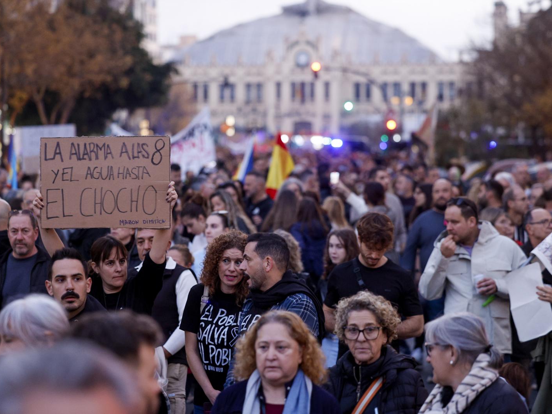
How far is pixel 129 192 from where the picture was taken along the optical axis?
17.6ft

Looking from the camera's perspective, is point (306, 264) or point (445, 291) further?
point (306, 264)

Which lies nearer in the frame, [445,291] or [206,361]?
[206,361]

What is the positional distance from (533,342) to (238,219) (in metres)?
3.43

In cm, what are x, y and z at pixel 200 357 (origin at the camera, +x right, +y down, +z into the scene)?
(-45, 90, 528)

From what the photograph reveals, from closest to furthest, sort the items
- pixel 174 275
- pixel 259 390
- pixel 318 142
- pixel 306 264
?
pixel 259 390, pixel 174 275, pixel 306 264, pixel 318 142

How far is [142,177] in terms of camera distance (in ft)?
17.7

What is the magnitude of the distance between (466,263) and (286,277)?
2379 millimetres

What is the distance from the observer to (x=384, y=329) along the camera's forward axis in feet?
15.2

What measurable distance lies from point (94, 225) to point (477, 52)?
35.2 meters

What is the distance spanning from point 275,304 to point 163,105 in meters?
44.2

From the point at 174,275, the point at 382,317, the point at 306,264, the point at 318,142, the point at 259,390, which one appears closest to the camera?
the point at 259,390

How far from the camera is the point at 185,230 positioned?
9.60 meters

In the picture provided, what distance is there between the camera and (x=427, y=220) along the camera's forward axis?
8889 mm

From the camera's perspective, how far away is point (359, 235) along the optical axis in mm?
5923

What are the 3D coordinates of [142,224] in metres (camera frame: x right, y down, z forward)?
(-0.80, 0.10, 5.29)

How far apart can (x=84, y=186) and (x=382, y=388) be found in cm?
219

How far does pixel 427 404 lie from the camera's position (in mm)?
4112

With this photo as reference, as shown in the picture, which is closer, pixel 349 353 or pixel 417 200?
pixel 349 353

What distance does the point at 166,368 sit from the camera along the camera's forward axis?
5385 mm

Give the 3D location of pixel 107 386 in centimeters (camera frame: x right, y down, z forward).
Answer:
(-36, 39, 191)

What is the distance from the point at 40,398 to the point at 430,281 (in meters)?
5.33

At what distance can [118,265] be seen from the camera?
543cm
